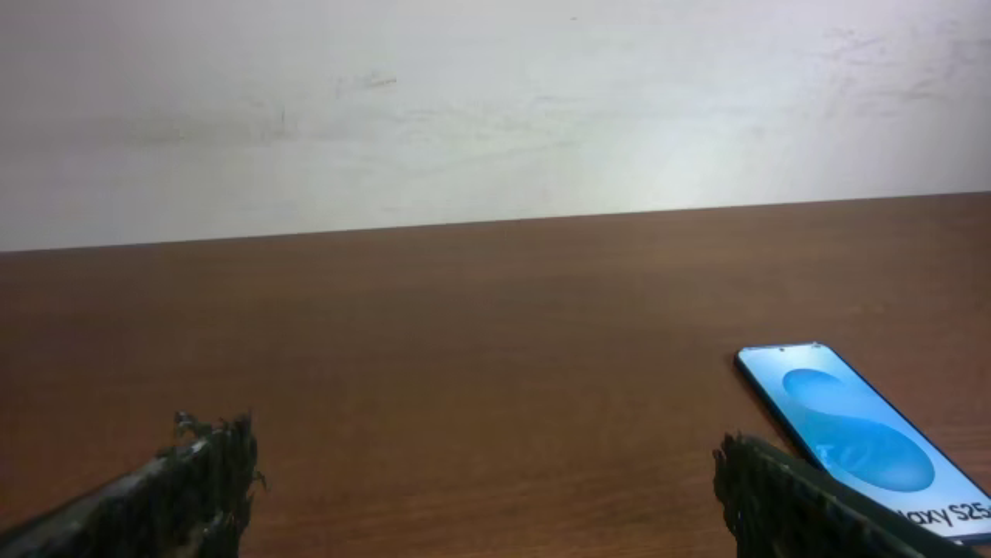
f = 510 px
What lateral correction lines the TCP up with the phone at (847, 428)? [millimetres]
223 millimetres to the right.

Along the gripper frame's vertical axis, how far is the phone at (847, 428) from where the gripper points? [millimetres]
151 millimetres down.

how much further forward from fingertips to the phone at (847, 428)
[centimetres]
17.2 centimetres.

